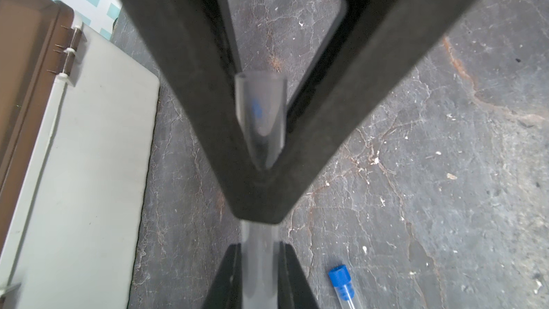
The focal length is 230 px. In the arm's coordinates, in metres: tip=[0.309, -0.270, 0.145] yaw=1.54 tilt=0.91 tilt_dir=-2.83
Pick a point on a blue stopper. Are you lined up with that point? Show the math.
Blue stopper: pixel (338, 274)
Going straight down, the gripper lands at: (318, 239)
Offset right in the picture ≈ 0.016 m
Offset up in the picture ≈ -0.024 m
Picture right, in the arm's axes = (cos(yaw), sin(yaw)) = (cos(1.54), sin(1.54)) = (0.031, 1.000)
Picture up, in the arm's axes = (-sin(yaw), cos(yaw)) = (-1.000, 0.031)
Move = offset right * picture right + offset up * picture up = 0.016 * (0.031, 1.000) + (-0.024) * (-1.000, 0.031) = (0.024, 0.015) m
New position = tip + move = (0.309, -0.270) + (0.024, 0.015) = (0.333, -0.255) m
Length of the move = sqrt(0.024^2 + 0.015^2) = 0.028 m
Lined up (within 0.02 m)? 0.028 >= 0.02, so no
